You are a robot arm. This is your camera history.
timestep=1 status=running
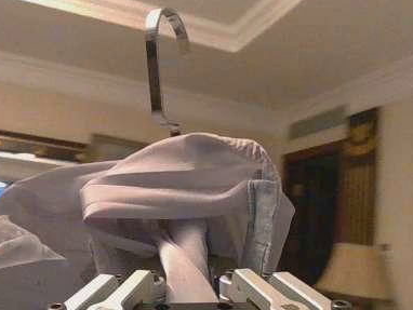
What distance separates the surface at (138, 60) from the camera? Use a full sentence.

From the lens, the surface at (138, 60) is about 3.20 meters away.

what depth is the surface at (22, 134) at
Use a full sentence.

The range from the camera to the surface at (22, 134) is 3.15 meters.

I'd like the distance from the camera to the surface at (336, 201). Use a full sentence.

Relative to the camera, the surface at (336, 201) sits at a depth of 3.40 meters.

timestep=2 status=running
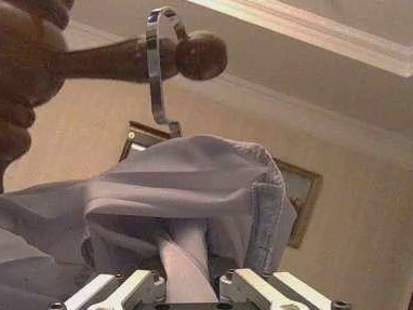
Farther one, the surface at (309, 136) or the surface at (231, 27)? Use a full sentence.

From the camera's viewpoint, the farther of the surface at (309, 136) and the surface at (231, 27) is the surface at (309, 136).

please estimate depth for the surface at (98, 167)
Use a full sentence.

In camera coordinates, the surface at (98, 167) has a depth of 3.20 meters.

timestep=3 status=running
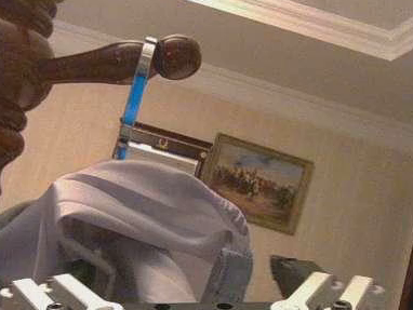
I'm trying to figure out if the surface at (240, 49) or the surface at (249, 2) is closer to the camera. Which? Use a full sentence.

Between the surface at (240, 49) and the surface at (249, 2), the one more in the foreground is the surface at (249, 2).

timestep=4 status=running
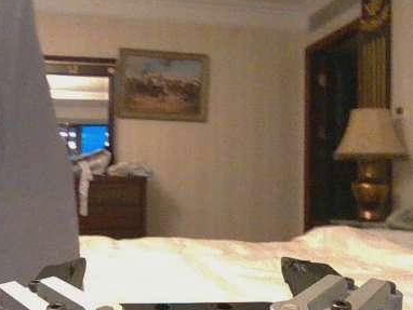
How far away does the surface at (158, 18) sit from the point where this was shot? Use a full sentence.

The camera sees the surface at (158, 18) at a depth of 3.86 meters.

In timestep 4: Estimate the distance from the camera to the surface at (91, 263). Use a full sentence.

The surface at (91, 263) sits 1.31 meters from the camera.

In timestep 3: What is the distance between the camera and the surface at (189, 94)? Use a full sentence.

In camera coordinates, the surface at (189, 94) has a depth of 3.47 meters.

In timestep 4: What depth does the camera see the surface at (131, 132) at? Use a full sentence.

The camera sees the surface at (131, 132) at a depth of 3.74 meters.

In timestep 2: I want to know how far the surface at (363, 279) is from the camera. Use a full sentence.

The range from the camera to the surface at (363, 279) is 3.47 meters.

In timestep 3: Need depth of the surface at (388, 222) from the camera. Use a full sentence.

Relative to the camera, the surface at (388, 222) sits at a depth of 3.61 meters.

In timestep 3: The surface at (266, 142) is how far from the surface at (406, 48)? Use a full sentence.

The actual distance between the surface at (406, 48) and the surface at (266, 142) is close to 1.29 meters.

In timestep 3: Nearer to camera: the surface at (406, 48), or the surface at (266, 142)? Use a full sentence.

Out of the surface at (406, 48) and the surface at (266, 142), closest to the camera is the surface at (406, 48).

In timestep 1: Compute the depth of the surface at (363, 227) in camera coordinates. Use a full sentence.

From where the picture was taken, the surface at (363, 227) is about 2.96 meters away.

